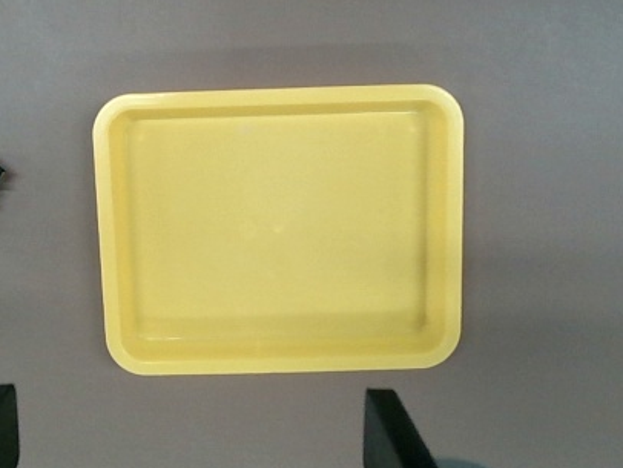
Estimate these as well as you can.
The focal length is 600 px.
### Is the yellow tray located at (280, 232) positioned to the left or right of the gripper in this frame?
right

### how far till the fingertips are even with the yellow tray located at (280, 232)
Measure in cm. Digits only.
40.9

